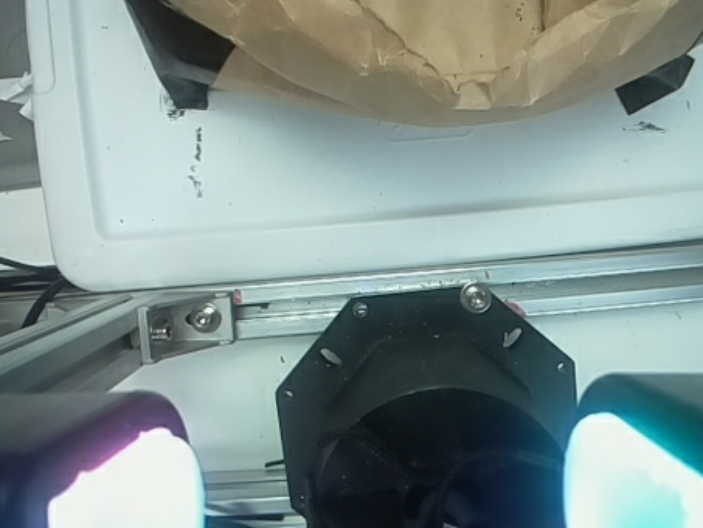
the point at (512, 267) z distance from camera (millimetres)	258
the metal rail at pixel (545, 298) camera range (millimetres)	258
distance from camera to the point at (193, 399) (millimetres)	277
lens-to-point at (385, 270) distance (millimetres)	262
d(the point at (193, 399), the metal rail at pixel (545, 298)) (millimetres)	193
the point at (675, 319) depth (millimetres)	258
